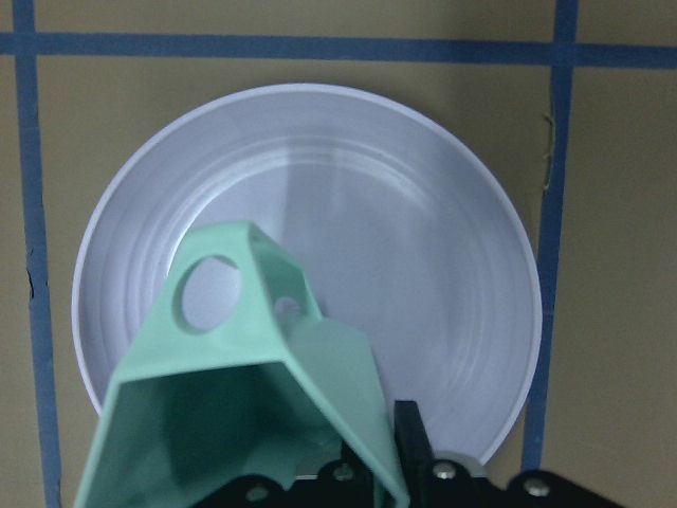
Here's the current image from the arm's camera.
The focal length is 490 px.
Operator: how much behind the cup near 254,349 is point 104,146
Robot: I'd say 9.0 centimetres.
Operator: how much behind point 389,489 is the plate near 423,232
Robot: I'd say 10.5 centimetres.
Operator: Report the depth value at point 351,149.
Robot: It's roughly 21.5 centimetres from the lens.
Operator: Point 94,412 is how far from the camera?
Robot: About 24.4 centimetres from the camera.
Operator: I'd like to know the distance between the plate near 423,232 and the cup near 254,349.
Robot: Around 11.3 centimetres, point to point.
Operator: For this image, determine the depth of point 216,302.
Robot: The camera is 22.8 centimetres from point 216,302.
